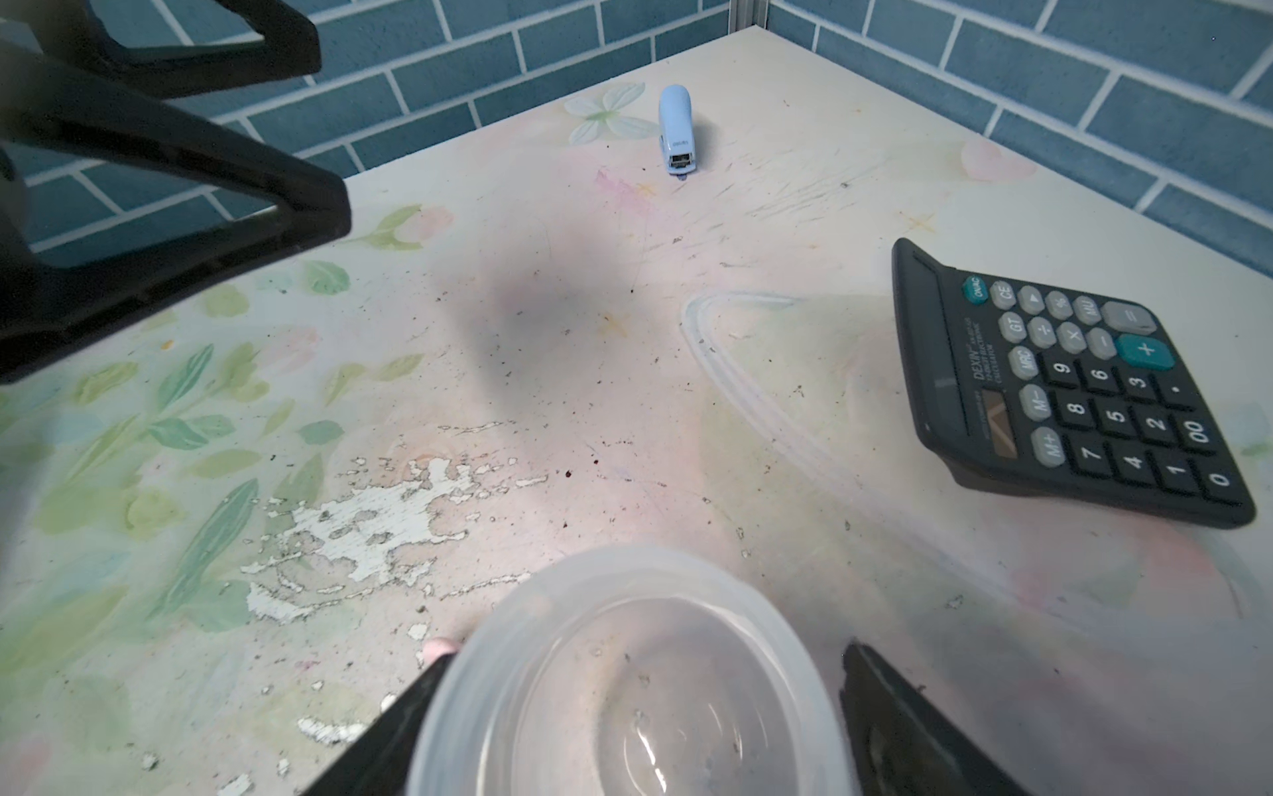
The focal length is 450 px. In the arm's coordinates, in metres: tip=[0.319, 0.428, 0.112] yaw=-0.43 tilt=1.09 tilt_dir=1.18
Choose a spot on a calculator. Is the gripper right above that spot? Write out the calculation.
Calculator: pixel (1054, 393)
Spot straight below the gripper: (661, 709)
Offset right in the picture ~ 0.180 m
Offset up in the picture ~ 0.113 m
Picture right, in the arm's axes = (cos(yaw), sin(yaw)) = (cos(-0.43), sin(-0.43)) = (0.909, -0.417)
Picture up, in the arm's axes = (-sin(yaw), cos(yaw)) = (0.417, 0.909)
Move = offset right * picture right + offset up * picture up = 0.180 * (0.909, -0.417) + 0.113 * (0.417, 0.909) = (0.211, 0.028) m
Goal = tip + move = (0.319, 0.428) + (0.211, 0.028) = (0.530, 0.456) m
Distance to move = sqrt(0.211**2 + 0.028**2) = 0.213 m
Lined up (within 0.02 m)? 0.213 >= 0.02, so no
